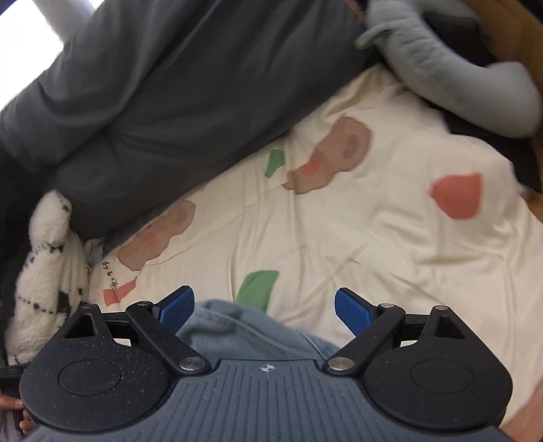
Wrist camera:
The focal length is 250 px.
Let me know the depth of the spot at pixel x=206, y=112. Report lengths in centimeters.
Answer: Its depth is about 32.6 cm.
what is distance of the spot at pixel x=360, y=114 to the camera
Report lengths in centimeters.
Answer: It's about 30.5 cm away.
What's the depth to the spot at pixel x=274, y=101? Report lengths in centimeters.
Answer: 32.8 cm or so.
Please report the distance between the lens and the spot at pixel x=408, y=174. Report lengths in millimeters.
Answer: 257 mm.
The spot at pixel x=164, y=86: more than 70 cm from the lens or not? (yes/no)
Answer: no
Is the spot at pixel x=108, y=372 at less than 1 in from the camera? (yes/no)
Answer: no
